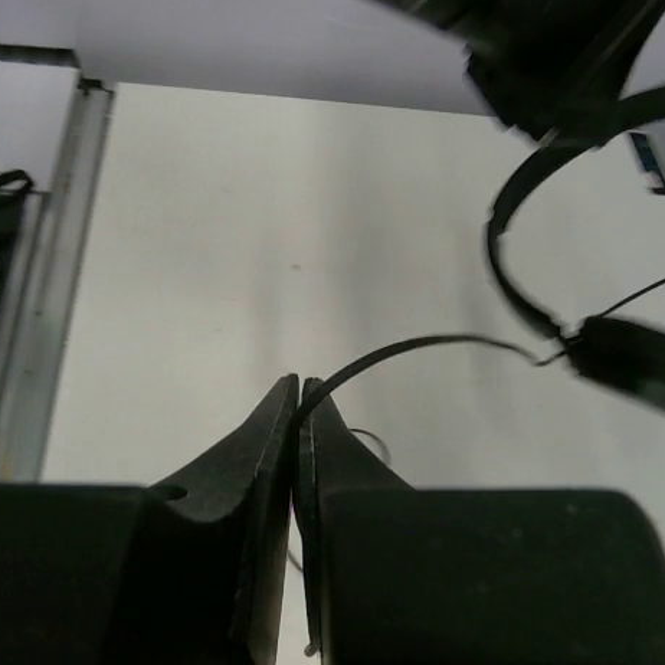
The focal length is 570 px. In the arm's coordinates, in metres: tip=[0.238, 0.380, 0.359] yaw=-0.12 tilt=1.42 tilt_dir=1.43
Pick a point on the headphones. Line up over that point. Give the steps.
Headphones: pixel (664, 370)
Spot straight below the gripper: (236, 563)
Error right in the image: about 0.174 m
Error up in the image: about 0.051 m
Image right, in the arm's axes = (cos(yaw), sin(yaw)) = (cos(-0.12), sin(-0.12)) = (0.993, -0.120)
Image up, in the arm's axes = (-sin(yaw), cos(yaw)) = (0.120, 0.993)
Move = error right * image right + error up * image up = 0.174 * (0.993, -0.120) + 0.051 * (0.120, 0.993) = (0.179, 0.030) m
New position = tip + move = (0.238, 0.380) + (0.179, 0.030) = (0.417, 0.410) m
Length of the move = sqrt(0.179^2 + 0.030^2) = 0.181 m
Already lined up (within 0.02 m)? 0.181 >= 0.02, so no
